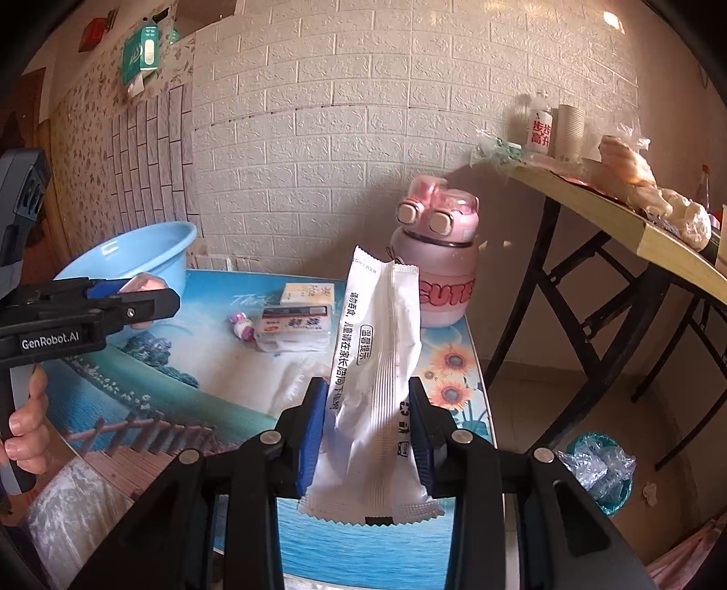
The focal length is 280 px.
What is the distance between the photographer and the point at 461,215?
243mm

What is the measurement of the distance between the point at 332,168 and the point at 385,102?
0.23 m

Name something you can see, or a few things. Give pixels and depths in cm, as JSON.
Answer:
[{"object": "white snack packet", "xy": [377, 363], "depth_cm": 12.2}, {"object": "small pink-and-white toy", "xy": [243, 327], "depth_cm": 27.5}]

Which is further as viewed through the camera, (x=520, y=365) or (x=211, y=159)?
(x=520, y=365)

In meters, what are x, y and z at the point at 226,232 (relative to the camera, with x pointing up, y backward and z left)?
(0.273, -0.840, 0.469)

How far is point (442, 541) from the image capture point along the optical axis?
0.13 metres

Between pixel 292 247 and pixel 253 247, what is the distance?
0.15 metres

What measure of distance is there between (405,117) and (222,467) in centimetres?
73.6

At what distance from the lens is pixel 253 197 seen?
2.475ft

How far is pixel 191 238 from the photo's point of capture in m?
0.29

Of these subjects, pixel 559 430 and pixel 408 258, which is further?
pixel 559 430

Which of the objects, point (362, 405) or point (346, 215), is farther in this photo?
point (346, 215)

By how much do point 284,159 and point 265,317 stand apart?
1.972 ft

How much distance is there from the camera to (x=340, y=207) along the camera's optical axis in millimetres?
731

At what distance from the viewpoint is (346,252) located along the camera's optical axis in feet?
2.65

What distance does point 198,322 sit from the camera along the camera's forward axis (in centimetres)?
30.0

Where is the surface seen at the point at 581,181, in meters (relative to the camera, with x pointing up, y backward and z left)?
(0.175, -0.258, -0.291)

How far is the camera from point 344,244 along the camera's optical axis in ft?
2.60
